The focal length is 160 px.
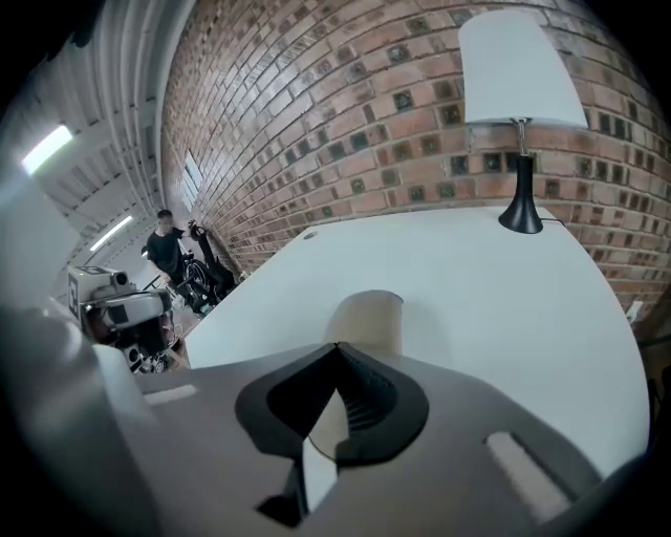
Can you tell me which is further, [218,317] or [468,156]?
[218,317]

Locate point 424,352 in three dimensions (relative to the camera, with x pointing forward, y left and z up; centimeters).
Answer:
(13.9, -8.7, -8.7)

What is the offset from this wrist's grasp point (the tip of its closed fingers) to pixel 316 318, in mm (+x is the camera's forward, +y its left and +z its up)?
(128, 27, -24)

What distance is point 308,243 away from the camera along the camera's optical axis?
1.623ft

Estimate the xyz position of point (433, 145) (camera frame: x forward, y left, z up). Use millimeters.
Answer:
(277, -218, 281)

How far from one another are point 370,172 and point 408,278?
330 mm

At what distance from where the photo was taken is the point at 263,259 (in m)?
1.13

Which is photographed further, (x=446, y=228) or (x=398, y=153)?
(x=398, y=153)

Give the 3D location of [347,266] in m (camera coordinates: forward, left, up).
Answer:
(0.314, -0.018, 0.002)

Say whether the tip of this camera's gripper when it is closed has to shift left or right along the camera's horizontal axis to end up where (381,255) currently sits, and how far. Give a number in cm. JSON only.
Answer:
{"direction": "right", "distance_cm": 9.0}

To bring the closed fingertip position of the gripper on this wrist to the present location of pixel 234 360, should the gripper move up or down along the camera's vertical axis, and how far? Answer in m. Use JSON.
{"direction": "down", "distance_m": 0.103}

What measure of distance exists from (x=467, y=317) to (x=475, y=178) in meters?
0.34

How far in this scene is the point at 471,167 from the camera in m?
0.26

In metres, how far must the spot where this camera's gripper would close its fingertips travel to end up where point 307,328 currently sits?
0.13

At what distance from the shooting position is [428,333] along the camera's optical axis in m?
0.15

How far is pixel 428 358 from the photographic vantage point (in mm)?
133

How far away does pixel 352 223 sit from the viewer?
490mm

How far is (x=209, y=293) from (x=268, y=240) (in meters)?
1.17

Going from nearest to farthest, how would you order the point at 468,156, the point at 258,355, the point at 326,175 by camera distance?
the point at 258,355, the point at 468,156, the point at 326,175

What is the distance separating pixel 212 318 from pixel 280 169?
56.1 centimetres

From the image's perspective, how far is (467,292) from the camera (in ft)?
0.55

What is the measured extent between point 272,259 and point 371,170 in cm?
41.5

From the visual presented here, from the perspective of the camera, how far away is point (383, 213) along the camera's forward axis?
45.9 centimetres

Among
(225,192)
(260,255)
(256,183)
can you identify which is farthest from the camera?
(260,255)

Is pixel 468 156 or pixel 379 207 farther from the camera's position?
pixel 379 207

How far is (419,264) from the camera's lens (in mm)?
241

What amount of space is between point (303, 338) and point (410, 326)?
0.471 feet
